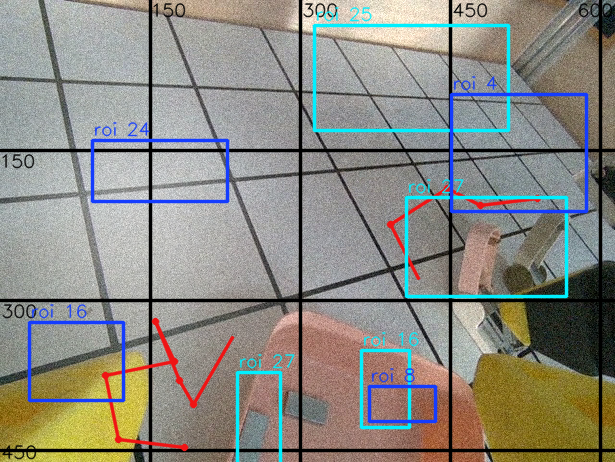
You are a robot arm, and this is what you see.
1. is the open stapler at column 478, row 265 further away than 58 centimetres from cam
Nope.
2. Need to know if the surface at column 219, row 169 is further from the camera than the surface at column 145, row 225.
Yep.
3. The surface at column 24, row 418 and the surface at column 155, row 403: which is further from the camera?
The surface at column 155, row 403.
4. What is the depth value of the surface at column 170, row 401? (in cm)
19.4 centimetres.
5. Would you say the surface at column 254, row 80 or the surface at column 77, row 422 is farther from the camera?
The surface at column 254, row 80.
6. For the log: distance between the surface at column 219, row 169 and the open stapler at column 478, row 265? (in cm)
20.6 centimetres.
